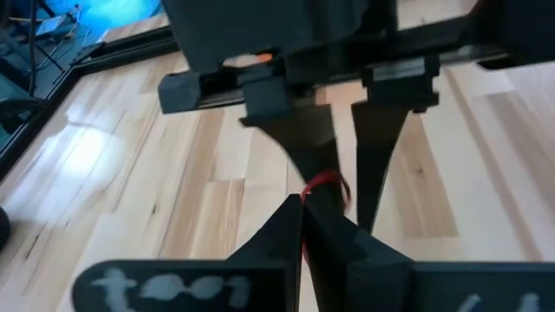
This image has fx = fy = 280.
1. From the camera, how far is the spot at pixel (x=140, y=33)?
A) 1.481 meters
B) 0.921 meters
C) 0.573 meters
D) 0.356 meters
C
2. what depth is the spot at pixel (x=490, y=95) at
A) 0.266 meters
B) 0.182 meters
A
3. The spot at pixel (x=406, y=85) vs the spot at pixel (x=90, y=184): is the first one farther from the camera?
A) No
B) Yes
A
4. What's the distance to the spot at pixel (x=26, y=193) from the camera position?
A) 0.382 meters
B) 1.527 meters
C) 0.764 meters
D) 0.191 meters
A
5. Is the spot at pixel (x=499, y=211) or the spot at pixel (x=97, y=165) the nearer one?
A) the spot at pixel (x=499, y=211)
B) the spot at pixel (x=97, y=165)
A
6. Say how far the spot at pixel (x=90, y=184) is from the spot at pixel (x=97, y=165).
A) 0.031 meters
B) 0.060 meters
A
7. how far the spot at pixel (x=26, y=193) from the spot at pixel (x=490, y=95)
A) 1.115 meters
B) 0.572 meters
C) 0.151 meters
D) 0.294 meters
B
